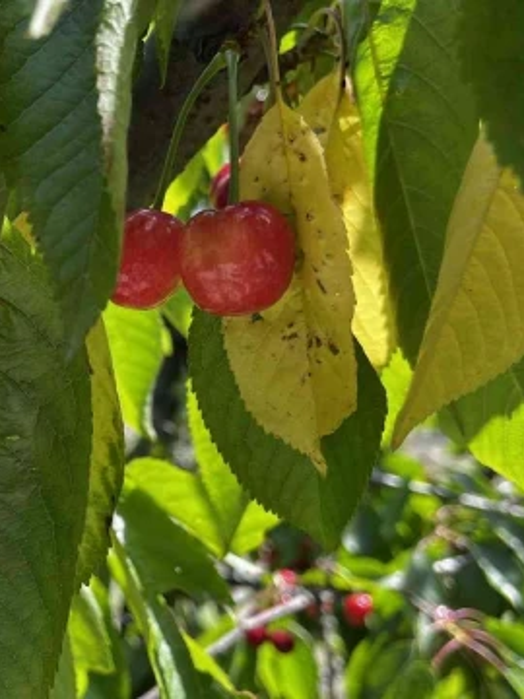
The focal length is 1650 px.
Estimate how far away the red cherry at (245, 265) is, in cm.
29.4
